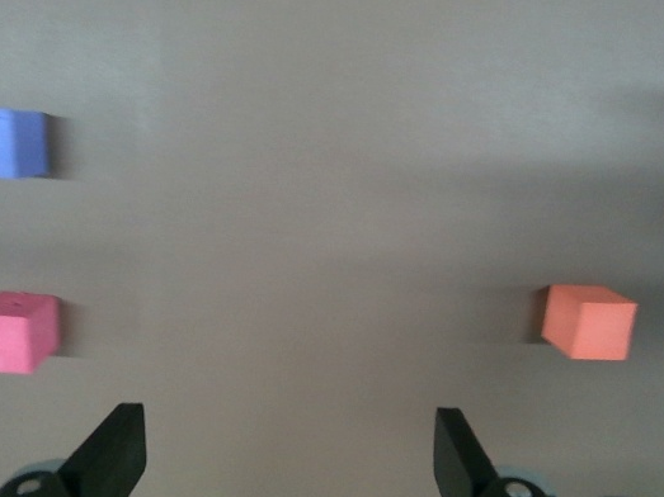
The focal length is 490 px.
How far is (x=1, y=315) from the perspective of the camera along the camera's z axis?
455 millimetres

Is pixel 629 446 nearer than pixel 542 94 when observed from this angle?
No

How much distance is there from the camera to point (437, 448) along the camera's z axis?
148 millimetres

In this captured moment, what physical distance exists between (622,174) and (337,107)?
1.032ft

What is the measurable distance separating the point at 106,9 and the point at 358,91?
0.247m

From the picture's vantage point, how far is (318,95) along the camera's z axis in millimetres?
482

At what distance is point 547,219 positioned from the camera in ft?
1.753

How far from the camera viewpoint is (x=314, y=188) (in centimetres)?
50.4

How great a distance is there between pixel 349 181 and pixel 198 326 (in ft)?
0.738

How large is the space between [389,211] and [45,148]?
348mm

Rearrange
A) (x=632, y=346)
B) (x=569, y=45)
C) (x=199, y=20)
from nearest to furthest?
(x=199, y=20), (x=569, y=45), (x=632, y=346)

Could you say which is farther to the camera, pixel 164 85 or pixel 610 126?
pixel 610 126

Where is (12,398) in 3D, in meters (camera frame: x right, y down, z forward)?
(-0.356, 0.167, 0.535)

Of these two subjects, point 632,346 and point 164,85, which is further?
point 632,346

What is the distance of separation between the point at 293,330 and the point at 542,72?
37.0 centimetres

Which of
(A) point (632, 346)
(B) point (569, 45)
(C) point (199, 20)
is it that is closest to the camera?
(C) point (199, 20)

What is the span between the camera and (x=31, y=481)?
10.3cm

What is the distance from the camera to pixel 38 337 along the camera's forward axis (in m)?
0.478

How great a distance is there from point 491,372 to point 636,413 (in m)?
0.199

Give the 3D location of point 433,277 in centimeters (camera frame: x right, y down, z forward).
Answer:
(11.0, 3.1, 53.9)

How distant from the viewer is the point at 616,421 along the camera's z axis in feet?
1.986

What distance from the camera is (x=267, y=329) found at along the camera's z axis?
0.538m

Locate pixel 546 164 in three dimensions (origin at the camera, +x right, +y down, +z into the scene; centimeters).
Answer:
(22.5, -8.9, 51.9)
